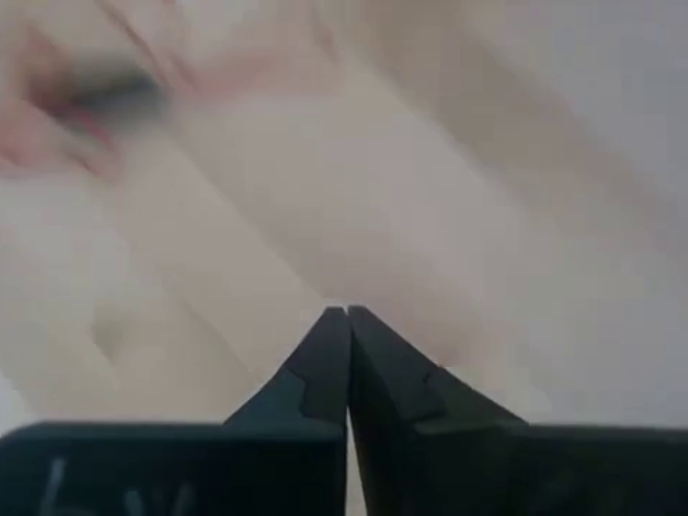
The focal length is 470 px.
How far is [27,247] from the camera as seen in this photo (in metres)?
0.220

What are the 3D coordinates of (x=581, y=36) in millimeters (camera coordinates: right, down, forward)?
(106, -100, 220)

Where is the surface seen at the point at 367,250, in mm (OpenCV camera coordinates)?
(10, -4, 213)

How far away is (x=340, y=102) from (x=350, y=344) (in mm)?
163

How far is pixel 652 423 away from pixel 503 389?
0.191 feet

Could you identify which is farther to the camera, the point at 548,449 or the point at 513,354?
the point at 513,354

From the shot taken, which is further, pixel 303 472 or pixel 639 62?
pixel 639 62

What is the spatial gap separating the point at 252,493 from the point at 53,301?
22.7 centimetres

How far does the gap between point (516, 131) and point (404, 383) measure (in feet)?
0.582

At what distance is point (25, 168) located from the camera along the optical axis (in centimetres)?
22.5

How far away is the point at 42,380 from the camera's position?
0.697ft

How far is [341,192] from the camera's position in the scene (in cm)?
21.7

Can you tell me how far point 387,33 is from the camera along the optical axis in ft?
0.736

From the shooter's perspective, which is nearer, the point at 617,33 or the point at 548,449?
the point at 548,449

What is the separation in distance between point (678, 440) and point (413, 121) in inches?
7.75

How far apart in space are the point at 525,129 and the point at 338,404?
18.9 centimetres

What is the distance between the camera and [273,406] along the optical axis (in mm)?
62

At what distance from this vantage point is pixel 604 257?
208 millimetres

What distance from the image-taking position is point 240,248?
0.708 feet

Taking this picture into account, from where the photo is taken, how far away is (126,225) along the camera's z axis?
0.219 metres

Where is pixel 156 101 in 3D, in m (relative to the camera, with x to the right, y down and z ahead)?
(-0.094, -0.079, 0.226)
